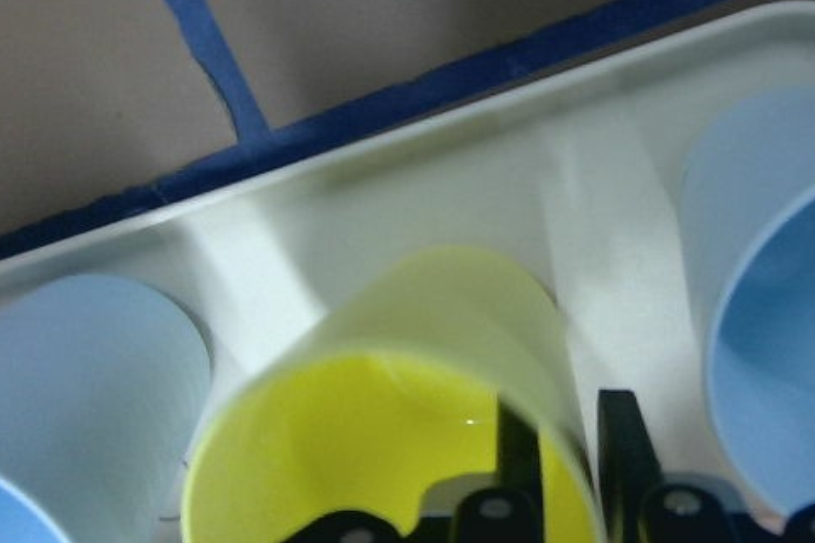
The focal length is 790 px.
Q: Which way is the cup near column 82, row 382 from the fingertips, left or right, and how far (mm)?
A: Just about 104mm left.
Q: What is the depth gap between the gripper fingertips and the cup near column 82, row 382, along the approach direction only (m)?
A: About 0.010m along the axis.
